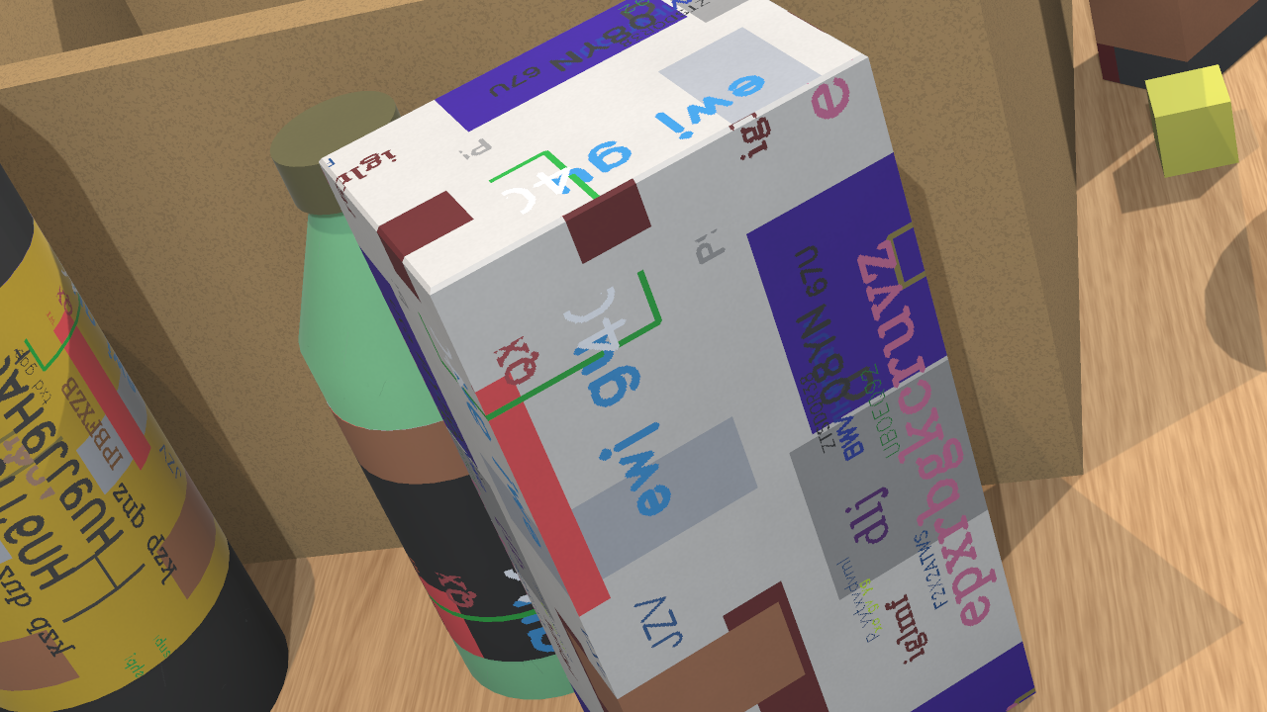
Of the block seen at <1192, 121> and pixel <310, 276>, which one is farther from the camera?
=> block seen at <1192, 121>
So how far is the block seen at <1192, 121> from pixel <898, 336>? Give it in metres. Just the number.
=> 0.240
What's the depth to pixel <555, 285>? Give it in metres. Just the number.
=> 0.325
What distance separates pixel <663, 701> from pixel <1138, 77>? Give it in metres. Just the number.
=> 0.329
